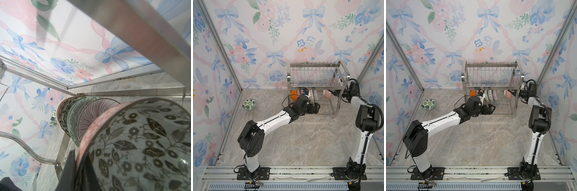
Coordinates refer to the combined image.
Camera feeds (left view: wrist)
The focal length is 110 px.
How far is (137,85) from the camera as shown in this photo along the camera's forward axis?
301 millimetres

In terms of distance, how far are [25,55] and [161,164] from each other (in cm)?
68.5

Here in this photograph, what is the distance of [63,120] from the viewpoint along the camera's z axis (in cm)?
30.1

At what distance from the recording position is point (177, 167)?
0.418 feet

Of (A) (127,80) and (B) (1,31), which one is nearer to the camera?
(A) (127,80)

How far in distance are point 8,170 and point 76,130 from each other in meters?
0.90

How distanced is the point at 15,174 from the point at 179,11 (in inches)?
45.06

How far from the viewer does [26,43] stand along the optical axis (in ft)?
1.36

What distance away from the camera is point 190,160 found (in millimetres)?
124

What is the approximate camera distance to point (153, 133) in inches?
5.24

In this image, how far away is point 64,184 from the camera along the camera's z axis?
0.193 feet

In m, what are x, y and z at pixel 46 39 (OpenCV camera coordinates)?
(-0.173, -0.183, 0.352)

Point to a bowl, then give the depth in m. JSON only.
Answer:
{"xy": [149, 149], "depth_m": 0.135}

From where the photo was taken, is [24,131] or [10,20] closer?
[10,20]

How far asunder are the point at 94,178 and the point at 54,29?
339 mm

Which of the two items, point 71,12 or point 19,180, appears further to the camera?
point 19,180

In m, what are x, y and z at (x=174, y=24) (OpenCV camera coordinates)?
(0.129, -0.111, 0.204)

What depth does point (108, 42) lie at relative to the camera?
284mm
